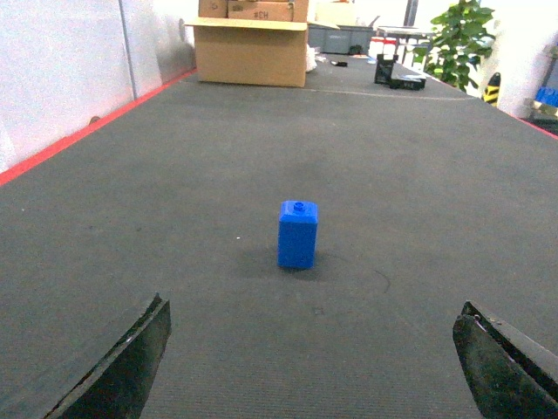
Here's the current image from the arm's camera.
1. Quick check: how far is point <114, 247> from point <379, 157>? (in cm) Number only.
58.9
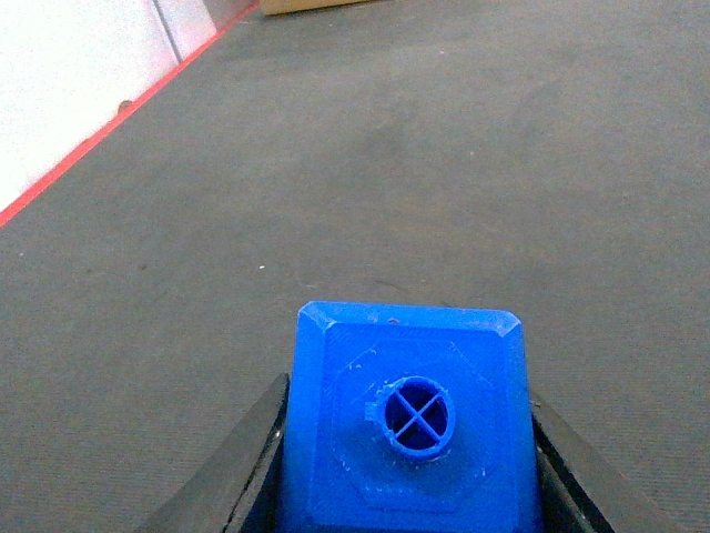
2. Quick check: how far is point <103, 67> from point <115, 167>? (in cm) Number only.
34.5
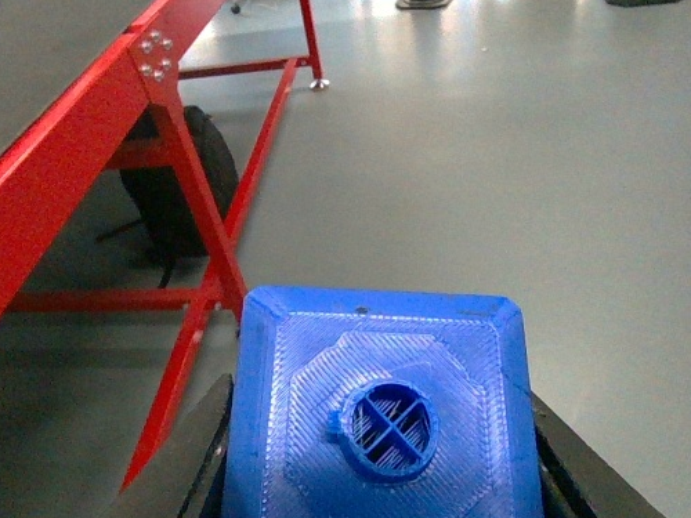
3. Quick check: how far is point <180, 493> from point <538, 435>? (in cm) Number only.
4.9
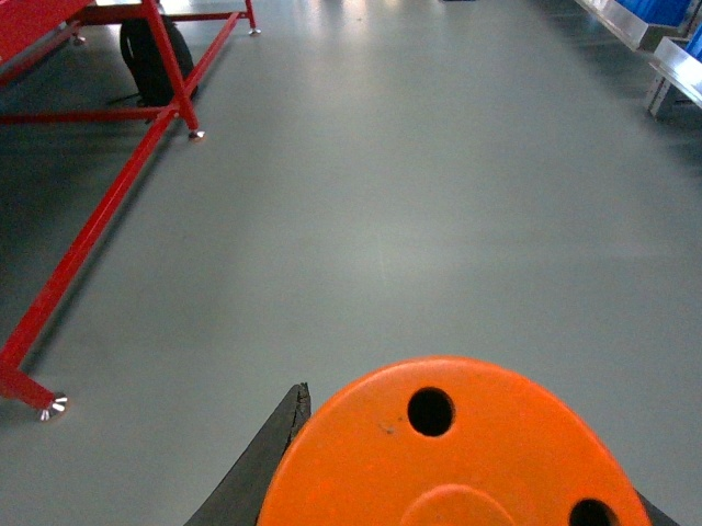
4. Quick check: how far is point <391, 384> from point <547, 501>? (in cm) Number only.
2.8
